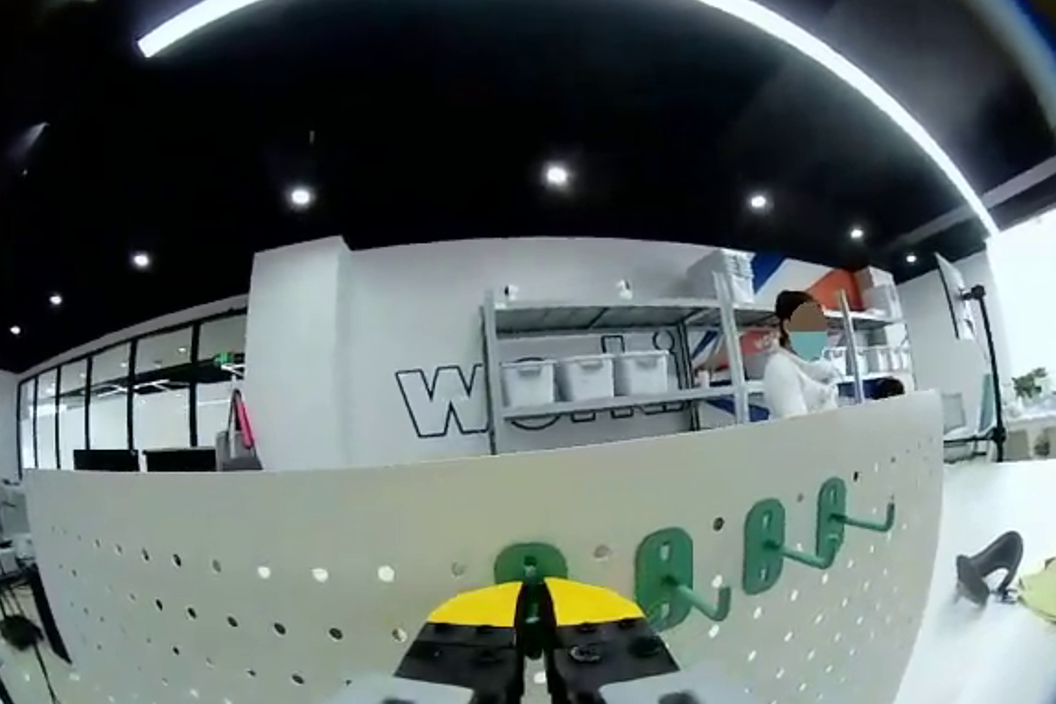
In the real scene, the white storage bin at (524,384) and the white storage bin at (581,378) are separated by 0.307 m, point to point.
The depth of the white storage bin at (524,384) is 2.052 m.
